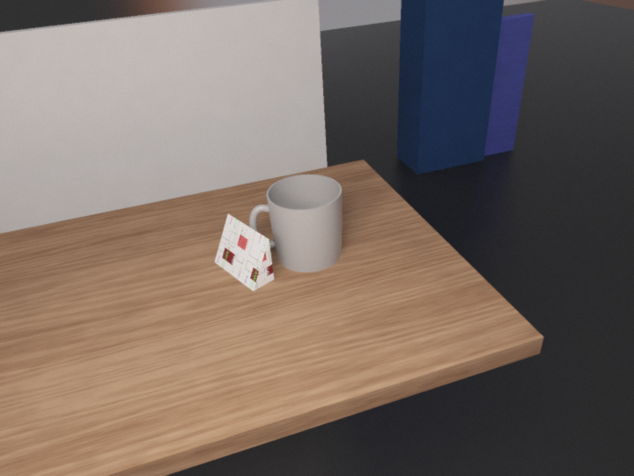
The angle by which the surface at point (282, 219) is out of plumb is 1°.
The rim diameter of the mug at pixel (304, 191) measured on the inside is 0.094 meters.
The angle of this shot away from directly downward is 57°.
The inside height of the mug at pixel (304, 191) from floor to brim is 0.090 meters.
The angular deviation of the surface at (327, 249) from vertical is 3°.
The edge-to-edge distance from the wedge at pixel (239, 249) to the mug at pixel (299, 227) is 0.006 meters.
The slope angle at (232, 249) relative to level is 62°.
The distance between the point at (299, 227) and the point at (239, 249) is 0.093 meters.
